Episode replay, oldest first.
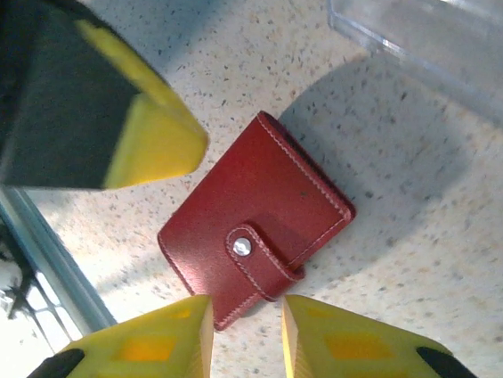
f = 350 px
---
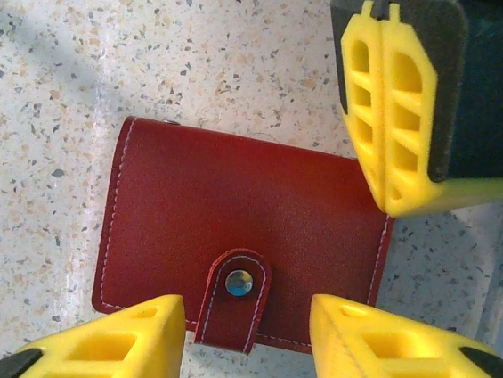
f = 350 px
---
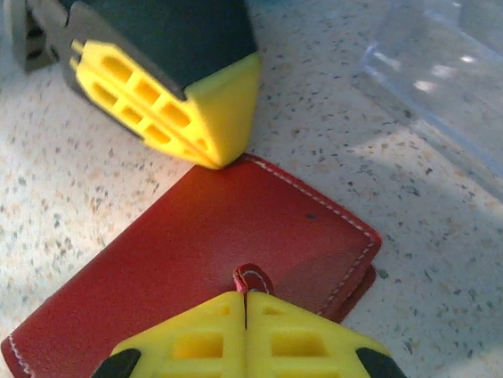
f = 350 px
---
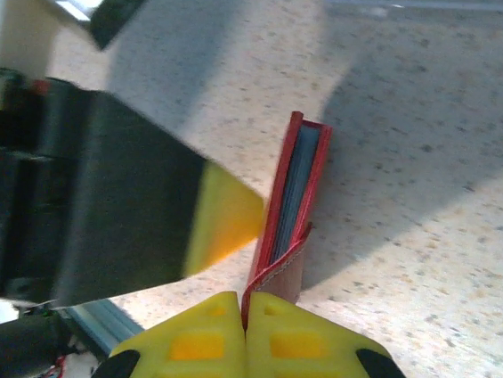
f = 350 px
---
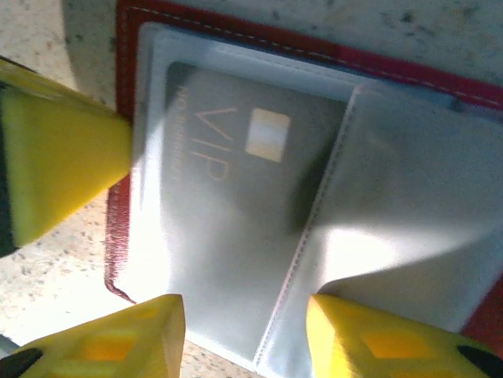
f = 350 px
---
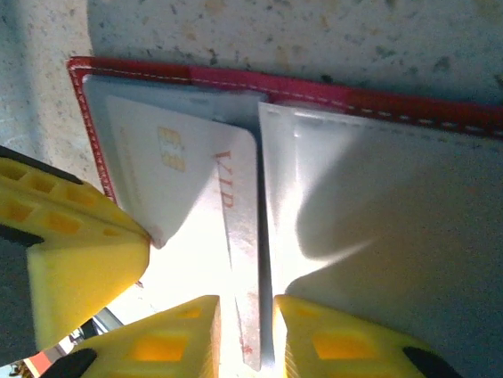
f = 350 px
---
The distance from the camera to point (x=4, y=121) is 22.0cm.
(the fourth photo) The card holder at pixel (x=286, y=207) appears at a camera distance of 18.1cm.
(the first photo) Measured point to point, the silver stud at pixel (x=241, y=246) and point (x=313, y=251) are 3.6cm apart.
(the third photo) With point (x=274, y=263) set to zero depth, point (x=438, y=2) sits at 6.7cm.
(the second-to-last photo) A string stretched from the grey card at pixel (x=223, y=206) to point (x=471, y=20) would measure 6.5cm.
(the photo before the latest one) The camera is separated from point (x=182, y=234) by 9.9cm.
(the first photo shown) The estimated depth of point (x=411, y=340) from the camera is 6.7cm.
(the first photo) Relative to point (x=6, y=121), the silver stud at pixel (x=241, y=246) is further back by 6.9cm.
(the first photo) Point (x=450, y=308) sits 15.2cm from the camera.
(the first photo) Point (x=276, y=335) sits 19.6cm from the camera.
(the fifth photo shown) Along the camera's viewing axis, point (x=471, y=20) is 6.5cm out.
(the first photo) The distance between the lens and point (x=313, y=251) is 16.9cm.
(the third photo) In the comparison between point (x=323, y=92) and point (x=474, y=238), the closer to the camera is point (x=474, y=238).
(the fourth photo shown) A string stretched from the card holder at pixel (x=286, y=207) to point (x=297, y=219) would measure 0.9cm.
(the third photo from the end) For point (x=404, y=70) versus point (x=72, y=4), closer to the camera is point (x=72, y=4).
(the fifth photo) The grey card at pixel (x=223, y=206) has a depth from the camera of 9.0cm.
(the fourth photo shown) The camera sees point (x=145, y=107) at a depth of 29.0cm.
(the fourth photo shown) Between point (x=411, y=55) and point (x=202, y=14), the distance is 15.3cm.
